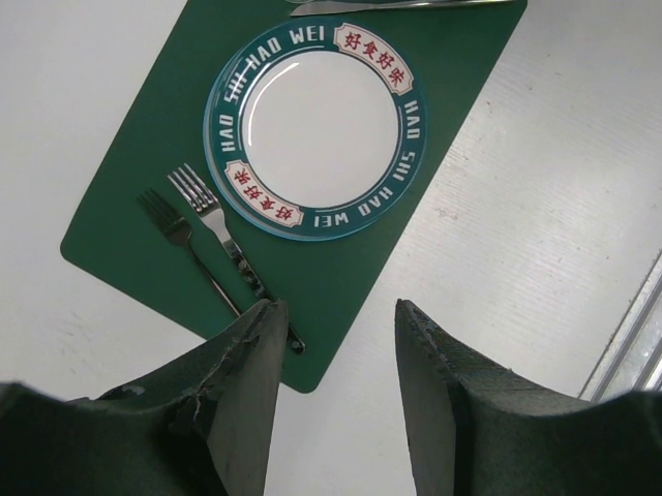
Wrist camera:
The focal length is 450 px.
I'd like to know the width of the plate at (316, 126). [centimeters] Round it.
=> 21 centimeters
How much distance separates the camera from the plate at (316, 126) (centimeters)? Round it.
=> 43 centimeters
